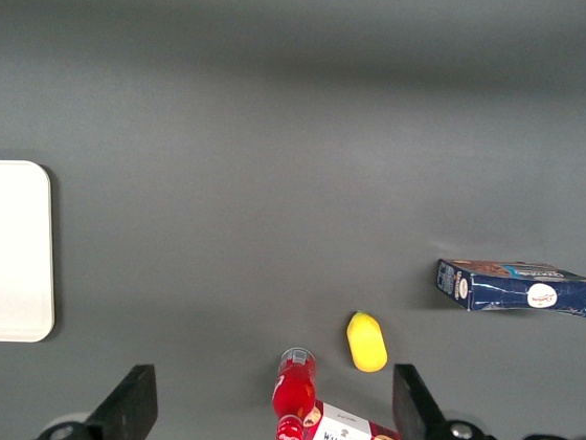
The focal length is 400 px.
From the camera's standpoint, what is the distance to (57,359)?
23.41 inches

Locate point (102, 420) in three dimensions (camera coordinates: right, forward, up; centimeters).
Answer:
(-5.1, 10.5, -5.3)

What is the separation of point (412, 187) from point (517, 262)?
0.601 ft

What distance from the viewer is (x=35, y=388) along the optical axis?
0.598 metres

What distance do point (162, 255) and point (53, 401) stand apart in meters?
0.284

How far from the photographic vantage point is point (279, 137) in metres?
0.569

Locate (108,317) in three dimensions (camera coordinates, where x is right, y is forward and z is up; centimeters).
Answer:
(-27.3, 59.0, -14.5)

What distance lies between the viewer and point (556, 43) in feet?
1.822

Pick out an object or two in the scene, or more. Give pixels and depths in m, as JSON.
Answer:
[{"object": "bottle", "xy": [295, 389], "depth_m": 0.471}]

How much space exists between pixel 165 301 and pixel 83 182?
0.679 feet

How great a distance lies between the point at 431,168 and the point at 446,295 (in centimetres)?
18.5

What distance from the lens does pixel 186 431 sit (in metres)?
0.597

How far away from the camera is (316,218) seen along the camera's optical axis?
57.4 centimetres

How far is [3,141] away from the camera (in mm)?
578

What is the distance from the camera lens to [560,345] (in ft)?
1.889
